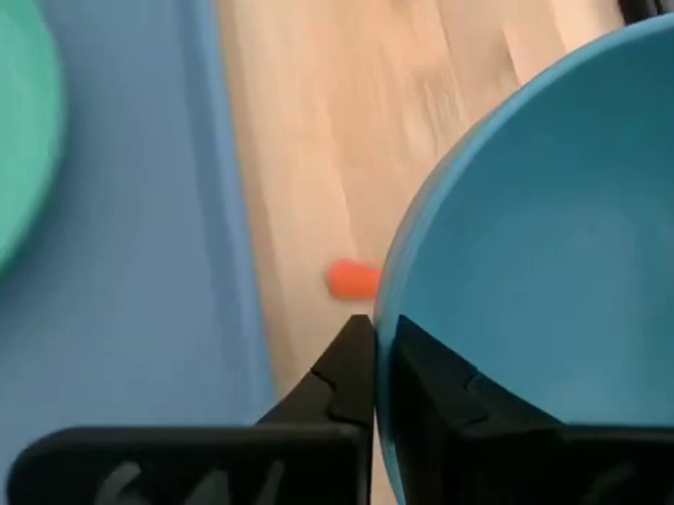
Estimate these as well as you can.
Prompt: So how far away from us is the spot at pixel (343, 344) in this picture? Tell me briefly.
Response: Looks like 8.7 cm.

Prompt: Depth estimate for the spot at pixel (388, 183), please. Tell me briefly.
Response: Estimated at 27.2 cm.

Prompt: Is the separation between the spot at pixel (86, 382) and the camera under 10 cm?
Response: No.

